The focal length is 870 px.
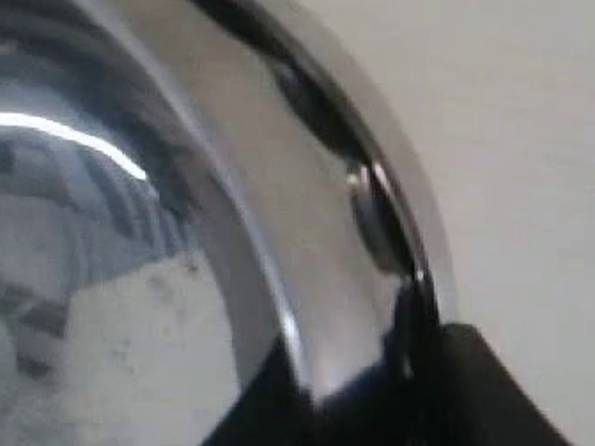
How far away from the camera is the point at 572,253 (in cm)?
17.6

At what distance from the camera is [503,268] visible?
18.2 centimetres

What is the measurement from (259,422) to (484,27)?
10.7 cm

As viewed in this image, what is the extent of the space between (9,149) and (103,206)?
18 mm

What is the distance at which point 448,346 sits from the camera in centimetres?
10.8

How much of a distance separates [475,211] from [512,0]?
0.145 feet

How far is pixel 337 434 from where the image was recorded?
0.10 metres

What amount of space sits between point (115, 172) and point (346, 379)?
0.06 m

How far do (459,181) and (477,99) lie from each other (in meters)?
0.02

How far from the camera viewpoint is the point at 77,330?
0.14 metres

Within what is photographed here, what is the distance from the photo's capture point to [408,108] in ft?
0.59

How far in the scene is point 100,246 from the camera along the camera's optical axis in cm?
14.2

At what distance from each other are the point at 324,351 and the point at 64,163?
0.195 feet

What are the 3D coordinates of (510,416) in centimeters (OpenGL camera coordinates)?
(2.2, -2.0, -9.2)

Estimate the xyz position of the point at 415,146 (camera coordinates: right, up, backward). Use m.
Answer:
(0.025, 0.016, -0.182)

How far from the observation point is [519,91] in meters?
0.17

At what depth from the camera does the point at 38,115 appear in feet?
0.46

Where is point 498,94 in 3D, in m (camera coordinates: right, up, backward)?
(0.041, 0.026, -0.173)
